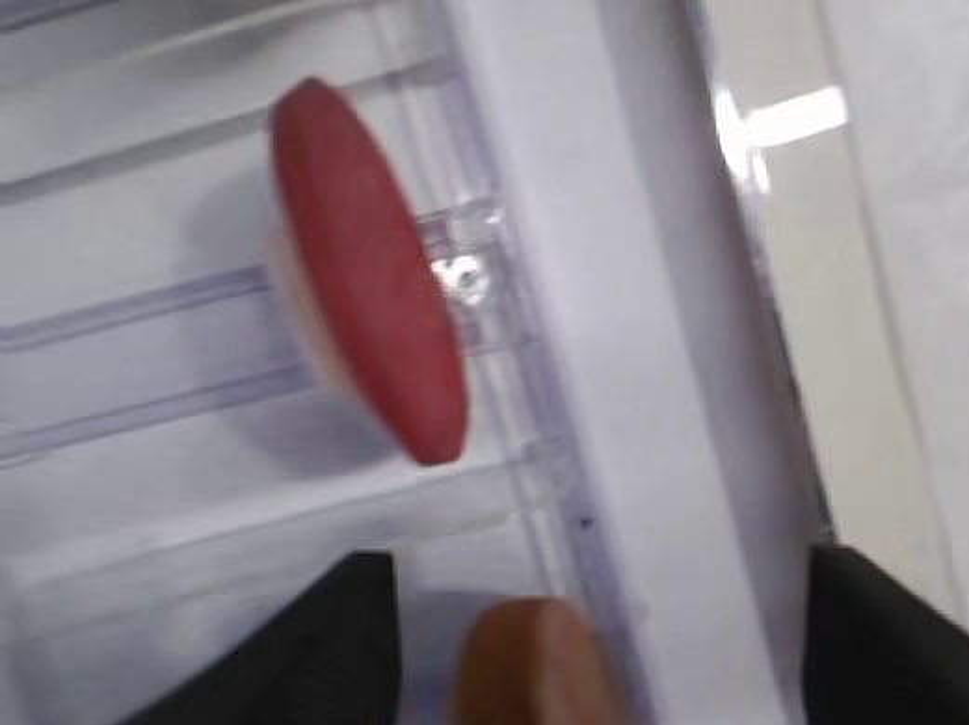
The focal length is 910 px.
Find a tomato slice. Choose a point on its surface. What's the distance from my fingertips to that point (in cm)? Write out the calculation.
Where the fingertips would meet: at (605, 613), depth ≈ 12.1 cm
Tomato slice: at (354, 227), depth ≈ 17.6 cm
Forward = object depth − fingertip depth = 17.6 − 12.1 = 5.5 cm
Right of the fingertips ≈ -4.8 cm
Down from the fingertips ≈ -6.2 cm
Straight-line distance = √(forward² + right² + down²) = √(5.5² + (-4.8)² + (-6.2)²) = 9.6 cm
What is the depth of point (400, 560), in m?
0.257
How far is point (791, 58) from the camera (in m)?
0.228
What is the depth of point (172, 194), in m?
0.243
